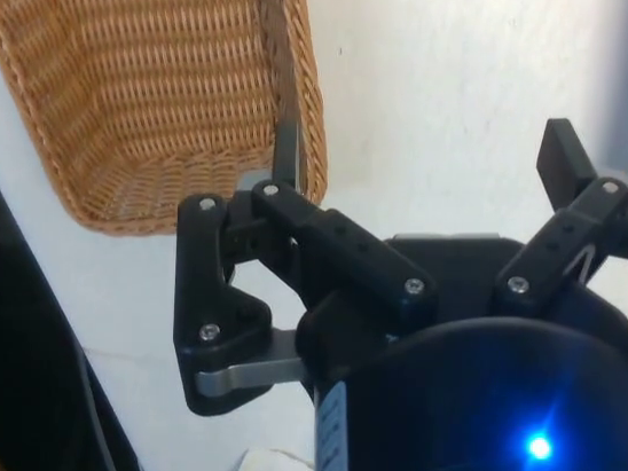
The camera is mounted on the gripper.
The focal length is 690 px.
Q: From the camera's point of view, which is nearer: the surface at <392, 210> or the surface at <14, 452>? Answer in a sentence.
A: I'd say the surface at <392, 210>.
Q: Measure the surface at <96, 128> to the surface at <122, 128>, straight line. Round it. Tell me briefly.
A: Straight line: 2 cm.
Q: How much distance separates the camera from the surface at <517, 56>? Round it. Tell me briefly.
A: Roughly 52 cm.
